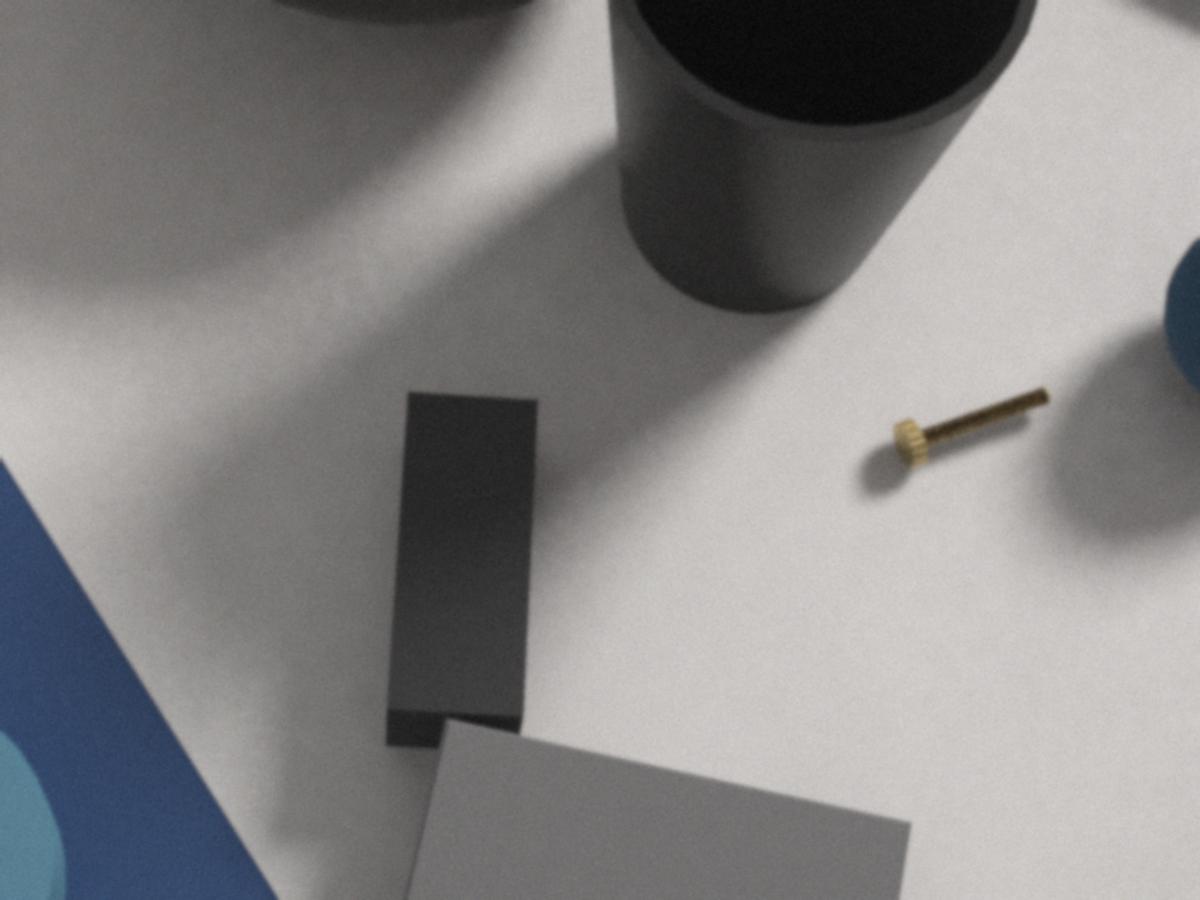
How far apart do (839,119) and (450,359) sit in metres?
0.099

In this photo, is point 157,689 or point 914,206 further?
point 914,206

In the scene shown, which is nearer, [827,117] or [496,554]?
[496,554]

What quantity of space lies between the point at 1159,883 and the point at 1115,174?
15.4 cm

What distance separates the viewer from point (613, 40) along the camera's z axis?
0.476m

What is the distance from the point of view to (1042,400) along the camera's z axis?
0.531 metres

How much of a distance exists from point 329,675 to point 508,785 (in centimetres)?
5.2

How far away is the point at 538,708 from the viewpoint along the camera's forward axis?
504mm

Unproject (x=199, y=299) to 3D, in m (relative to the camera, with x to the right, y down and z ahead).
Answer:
(-0.082, -0.031, 0.531)

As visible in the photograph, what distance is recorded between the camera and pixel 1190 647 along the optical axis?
0.520 meters

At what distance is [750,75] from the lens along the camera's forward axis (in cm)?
55.3

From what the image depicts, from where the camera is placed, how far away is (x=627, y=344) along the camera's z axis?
1.756 ft

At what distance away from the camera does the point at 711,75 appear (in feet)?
1.804

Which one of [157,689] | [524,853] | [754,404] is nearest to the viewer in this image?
[524,853]

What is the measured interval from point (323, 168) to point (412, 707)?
0.128 meters

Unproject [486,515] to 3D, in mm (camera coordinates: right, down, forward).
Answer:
(-21, 12, 491)

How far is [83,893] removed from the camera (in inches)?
19.04
